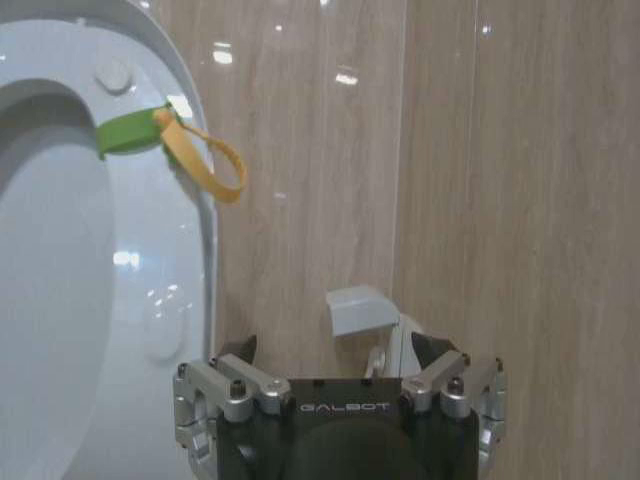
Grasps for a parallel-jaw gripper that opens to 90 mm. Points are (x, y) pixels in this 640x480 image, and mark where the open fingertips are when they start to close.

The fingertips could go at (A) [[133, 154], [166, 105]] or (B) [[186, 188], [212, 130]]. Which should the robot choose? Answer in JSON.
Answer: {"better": "B", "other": "slips"}

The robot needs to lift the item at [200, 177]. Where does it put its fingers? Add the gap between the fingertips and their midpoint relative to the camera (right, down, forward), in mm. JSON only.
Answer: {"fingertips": [[166, 167], [197, 117]], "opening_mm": 47, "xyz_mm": [-132, -75, 302]}

